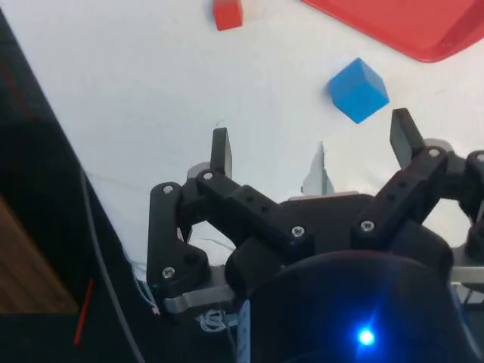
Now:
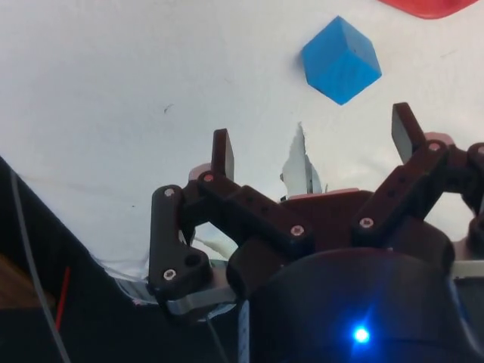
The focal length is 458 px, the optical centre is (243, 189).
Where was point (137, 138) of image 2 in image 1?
[189, 147]
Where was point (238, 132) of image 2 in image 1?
[271, 147]
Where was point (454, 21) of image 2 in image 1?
[445, 66]
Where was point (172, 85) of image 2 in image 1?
[225, 104]
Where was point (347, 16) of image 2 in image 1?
[365, 58]
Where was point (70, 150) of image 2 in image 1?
[132, 155]
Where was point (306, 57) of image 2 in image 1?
[332, 87]
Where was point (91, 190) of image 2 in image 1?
[142, 192]
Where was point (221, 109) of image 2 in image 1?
[260, 126]
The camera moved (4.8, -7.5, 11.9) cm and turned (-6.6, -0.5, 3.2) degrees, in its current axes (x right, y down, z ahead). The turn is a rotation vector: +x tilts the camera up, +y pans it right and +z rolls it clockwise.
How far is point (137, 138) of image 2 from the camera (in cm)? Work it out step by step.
Match in image 1: (189, 147)
Lens distortion: small
With the camera's turn undone = (189, 147) rotated by (6.6, 0.5, -3.2) degrees = (188, 96)
Disparity in x = 188 - 137 = 51 px
Pixels from centre = 188 - 243 = -55 px
Depth = (focal length * move right - pixels from centre * move ahead) / disparity = (458 * 4.8 - (-55) * 11.9) / 51 = (2198.4 - (-654.5)) / 51 = 2852.9 / 51 = 55.9 cm
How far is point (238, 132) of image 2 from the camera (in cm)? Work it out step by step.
Match in image 1: (271, 147)
Lens distortion: small
With the camera's turn undone = (271, 147) rotated by (6.6, 0.5, -3.2) degrees = (272, 91)
Disparity in y = 91 - 132 = -41 px
Pixels from centre = 91 - 189 = -98 px
Depth = (focal length * move down - pixels from centre * move ahead) / disparity = (458 * (-7.5) - (-98) * 11.9) / (-41) = (-3435 - (-1166.2)) / (-41) = -2268.8 / (-41) = 55.3 cm
